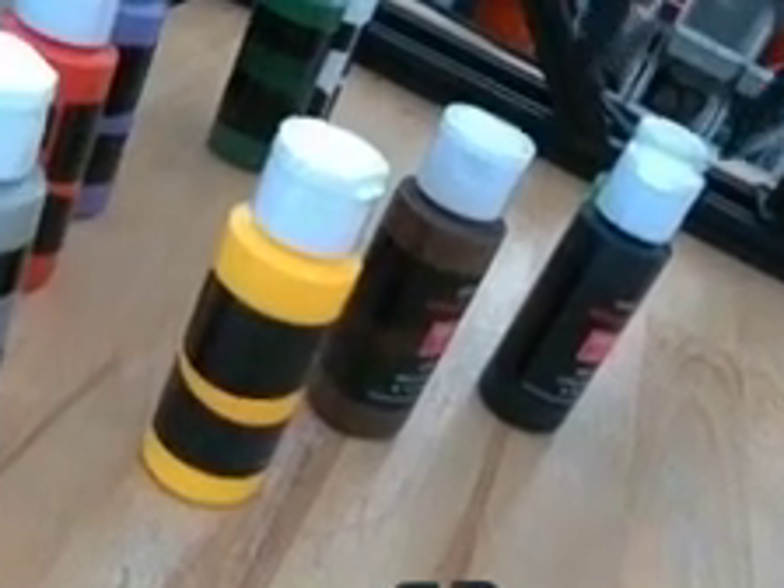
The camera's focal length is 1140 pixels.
- Seen from the camera, which direction should I sweep my arm to get from the black bottle at (x=610, y=257) over to the yellow bottle at (x=281, y=274): right or left?
- left
- Going left to right through the image, is the black bottle at (x=610, y=257) the first of the brown bottle at (x=439, y=239) and the black bottle at (x=610, y=257) you would count?
- no
- To move the brown bottle at (x=439, y=239) onto the spot of the yellow bottle at (x=281, y=274) by the shortest path, which way does it go in the image, left or right?
- left
